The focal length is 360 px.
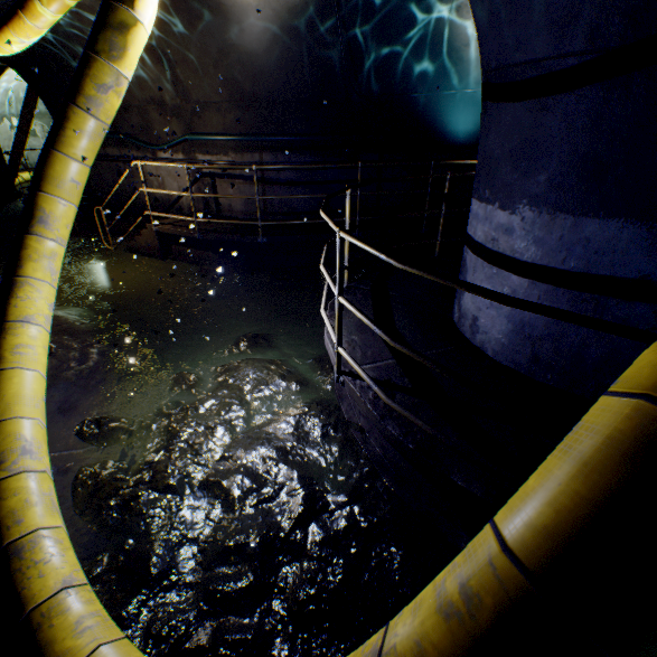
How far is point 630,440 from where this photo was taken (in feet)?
2.81

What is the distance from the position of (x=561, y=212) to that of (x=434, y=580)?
8.01 ft

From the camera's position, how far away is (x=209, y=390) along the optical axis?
4102 millimetres

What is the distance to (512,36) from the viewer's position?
2366 mm

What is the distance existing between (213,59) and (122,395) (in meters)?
5.99

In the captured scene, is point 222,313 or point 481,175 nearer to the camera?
point 481,175

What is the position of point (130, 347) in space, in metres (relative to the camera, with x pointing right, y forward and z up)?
(-2.76, 4.93, -0.26)

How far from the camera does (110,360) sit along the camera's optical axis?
15.0ft

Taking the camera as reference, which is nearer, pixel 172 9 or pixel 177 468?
pixel 177 468

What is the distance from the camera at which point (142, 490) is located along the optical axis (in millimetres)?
2934

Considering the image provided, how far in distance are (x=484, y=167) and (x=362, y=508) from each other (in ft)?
9.67

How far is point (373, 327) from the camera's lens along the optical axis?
7.70 feet

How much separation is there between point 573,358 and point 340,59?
252 inches

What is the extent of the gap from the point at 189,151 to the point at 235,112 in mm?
1628

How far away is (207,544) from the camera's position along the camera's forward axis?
2.65 meters

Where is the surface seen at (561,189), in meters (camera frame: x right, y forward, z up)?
(1.56, 2.42, 0.94)

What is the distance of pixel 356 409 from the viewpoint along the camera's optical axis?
3.63 metres

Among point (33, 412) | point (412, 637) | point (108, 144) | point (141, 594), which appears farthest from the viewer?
point (108, 144)

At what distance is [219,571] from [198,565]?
17 centimetres

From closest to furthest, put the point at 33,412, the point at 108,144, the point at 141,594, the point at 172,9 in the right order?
the point at 141,594 < the point at 33,412 < the point at 172,9 < the point at 108,144

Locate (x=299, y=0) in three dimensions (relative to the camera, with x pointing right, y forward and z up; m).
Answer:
(-0.45, 5.33, 5.00)

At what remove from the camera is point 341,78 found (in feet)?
21.7
